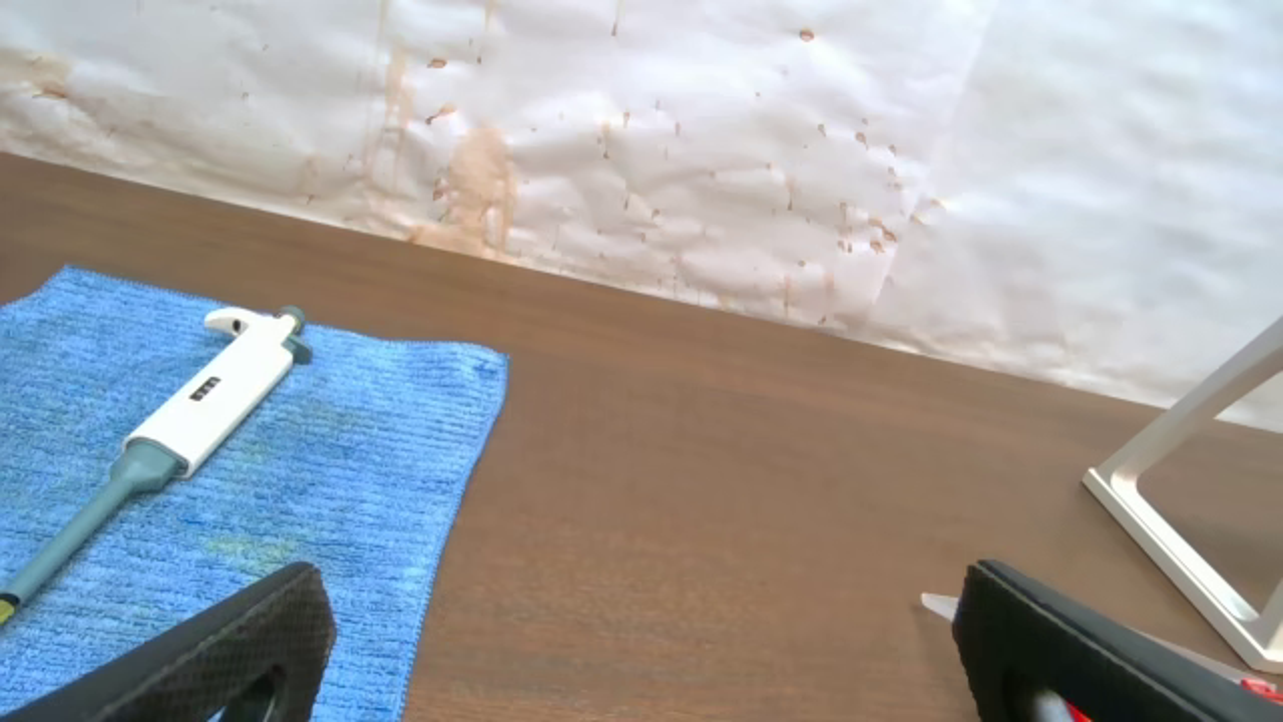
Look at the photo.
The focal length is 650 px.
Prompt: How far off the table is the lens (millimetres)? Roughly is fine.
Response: The camera is at 247 millimetres.

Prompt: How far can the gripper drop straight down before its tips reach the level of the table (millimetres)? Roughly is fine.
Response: The drop is 169 millimetres.

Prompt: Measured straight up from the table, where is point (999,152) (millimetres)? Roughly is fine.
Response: Its height is 193 millimetres.

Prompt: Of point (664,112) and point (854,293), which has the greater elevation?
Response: It's point (664,112).

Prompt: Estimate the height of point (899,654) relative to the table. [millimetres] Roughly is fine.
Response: It's 0 millimetres up.

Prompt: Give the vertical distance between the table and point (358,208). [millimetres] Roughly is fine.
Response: It's 16 millimetres up.

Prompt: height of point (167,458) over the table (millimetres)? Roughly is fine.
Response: It's 17 millimetres up.

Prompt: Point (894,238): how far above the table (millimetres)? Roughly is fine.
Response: It's 101 millimetres up.

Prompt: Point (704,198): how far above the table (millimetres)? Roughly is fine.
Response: Its height is 95 millimetres.

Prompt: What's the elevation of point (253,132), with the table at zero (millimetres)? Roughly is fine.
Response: Its height is 61 millimetres.

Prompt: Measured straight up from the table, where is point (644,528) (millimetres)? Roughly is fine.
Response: It's 0 millimetres up.

